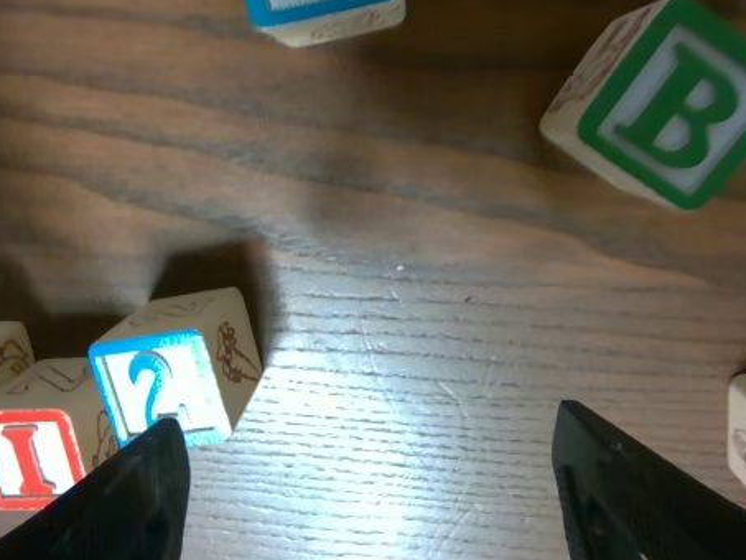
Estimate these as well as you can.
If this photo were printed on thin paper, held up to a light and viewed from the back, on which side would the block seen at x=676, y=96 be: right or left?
Left.
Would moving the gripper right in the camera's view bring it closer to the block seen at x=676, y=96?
Yes.
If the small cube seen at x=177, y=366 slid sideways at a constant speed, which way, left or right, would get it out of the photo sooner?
Left.
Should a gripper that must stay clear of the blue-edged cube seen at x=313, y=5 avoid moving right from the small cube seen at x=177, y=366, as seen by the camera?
Yes.
